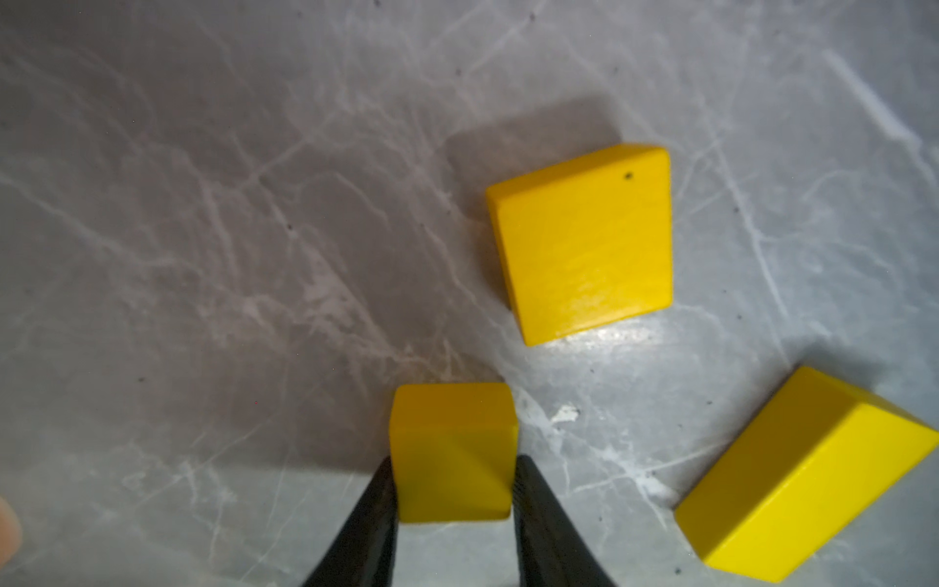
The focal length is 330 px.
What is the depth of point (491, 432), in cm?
7.9
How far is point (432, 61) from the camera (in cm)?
6.1
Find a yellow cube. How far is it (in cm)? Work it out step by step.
Location: (455, 422)
Opposite edges: (452, 384), (456, 520)
Size in the image = sqrt((456 - 452)^2 + (520 - 384)^2) = 136 px
Actual size ≈ 3.5 cm
Depth = focal length * actual size / size in the image = 330 * 3.5 / 136 = 8.5 cm
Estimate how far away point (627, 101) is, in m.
0.065
